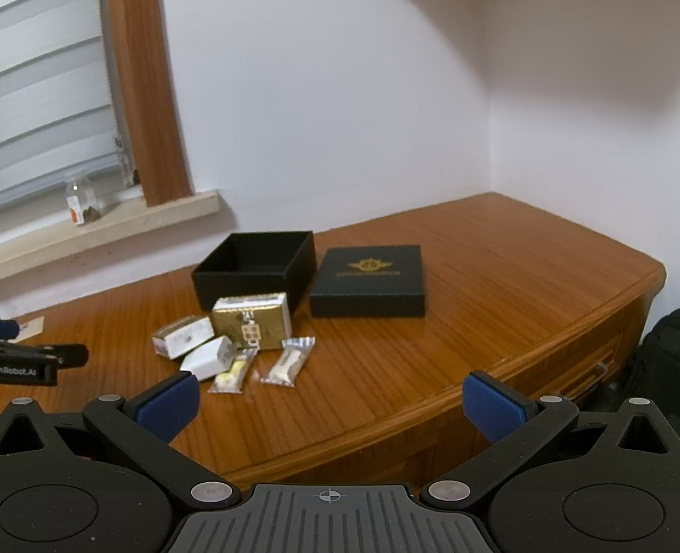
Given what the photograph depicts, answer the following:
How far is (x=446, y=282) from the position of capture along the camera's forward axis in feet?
1.664

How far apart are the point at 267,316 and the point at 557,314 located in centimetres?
32.3

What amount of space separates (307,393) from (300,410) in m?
0.021

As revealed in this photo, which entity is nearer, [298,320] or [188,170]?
[298,320]

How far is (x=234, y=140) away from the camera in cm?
58.7

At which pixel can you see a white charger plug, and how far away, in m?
(208, 360), 0.364 m

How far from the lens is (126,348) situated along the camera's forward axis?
444 millimetres

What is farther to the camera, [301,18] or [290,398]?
[301,18]

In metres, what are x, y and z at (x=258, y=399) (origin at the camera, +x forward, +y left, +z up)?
(0.355, 0.074, -0.113)

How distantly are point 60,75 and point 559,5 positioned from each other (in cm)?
82.9

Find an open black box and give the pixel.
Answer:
(255, 268)

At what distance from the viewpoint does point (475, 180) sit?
2.610 ft

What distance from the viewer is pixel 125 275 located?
597 mm

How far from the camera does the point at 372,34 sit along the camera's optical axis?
594 millimetres

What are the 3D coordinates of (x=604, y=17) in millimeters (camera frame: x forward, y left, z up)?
(425, -409, 396)

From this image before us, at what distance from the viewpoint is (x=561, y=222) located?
0.643 meters

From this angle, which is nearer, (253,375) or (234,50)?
(253,375)

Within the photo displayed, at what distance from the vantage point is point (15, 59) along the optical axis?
16.90 inches

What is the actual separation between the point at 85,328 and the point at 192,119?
0.345 m
